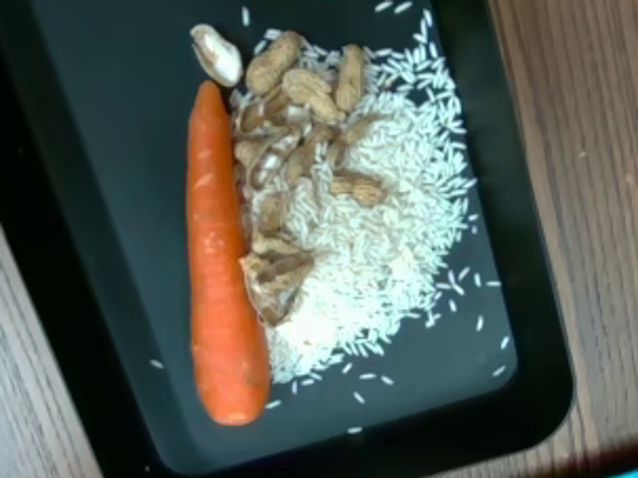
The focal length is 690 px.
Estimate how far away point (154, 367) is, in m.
0.300
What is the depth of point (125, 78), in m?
0.272
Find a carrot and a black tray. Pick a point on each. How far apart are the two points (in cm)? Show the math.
Carrot: at (228, 346), depth ≈ 26.8 cm
Black tray: at (24, 7), depth ≈ 26.6 cm
Gap in the image plane ≈ 15.5 cm
Depth gap = 26.8 − 26.6 = 0.2 cm
Total distance = √(gap in the image plane² + depth gap²) = √(15.5² + 0.2²) = 15.5 cm
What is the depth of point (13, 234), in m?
0.258
